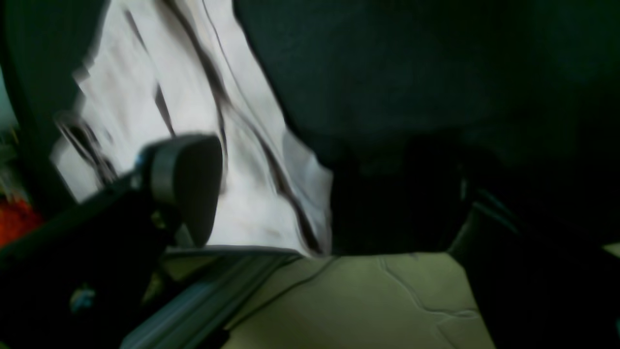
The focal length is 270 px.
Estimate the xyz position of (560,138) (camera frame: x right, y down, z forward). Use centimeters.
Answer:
(7.6, -1.1, 8.0)

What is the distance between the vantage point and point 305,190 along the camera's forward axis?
0.460 ft

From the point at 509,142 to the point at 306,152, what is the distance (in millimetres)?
82

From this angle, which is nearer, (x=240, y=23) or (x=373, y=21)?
(x=373, y=21)

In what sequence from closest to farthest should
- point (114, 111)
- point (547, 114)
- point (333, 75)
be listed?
1. point (547, 114)
2. point (333, 75)
3. point (114, 111)

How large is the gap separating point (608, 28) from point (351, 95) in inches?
2.88

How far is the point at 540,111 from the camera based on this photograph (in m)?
0.079

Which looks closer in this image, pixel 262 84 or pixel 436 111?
pixel 436 111

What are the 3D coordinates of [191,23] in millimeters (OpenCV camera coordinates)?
(-62, -79, 138)

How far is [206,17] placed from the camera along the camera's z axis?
13.0cm

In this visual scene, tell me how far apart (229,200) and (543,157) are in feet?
0.527

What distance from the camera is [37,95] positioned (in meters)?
0.341

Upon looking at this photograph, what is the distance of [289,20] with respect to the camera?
0.361 feet

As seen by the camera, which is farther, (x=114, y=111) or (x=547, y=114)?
(x=114, y=111)

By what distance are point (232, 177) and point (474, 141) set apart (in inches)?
5.12

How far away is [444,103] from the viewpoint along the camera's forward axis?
3.64 inches

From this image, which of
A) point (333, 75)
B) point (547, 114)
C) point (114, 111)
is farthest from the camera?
point (114, 111)

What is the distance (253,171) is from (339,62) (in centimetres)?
7.8

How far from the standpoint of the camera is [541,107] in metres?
0.079

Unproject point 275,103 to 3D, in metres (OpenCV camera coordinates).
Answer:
(-0.017, -0.035, 0.131)

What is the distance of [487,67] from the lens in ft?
0.268

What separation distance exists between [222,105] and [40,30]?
10.17 inches

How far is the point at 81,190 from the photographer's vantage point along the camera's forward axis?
406mm
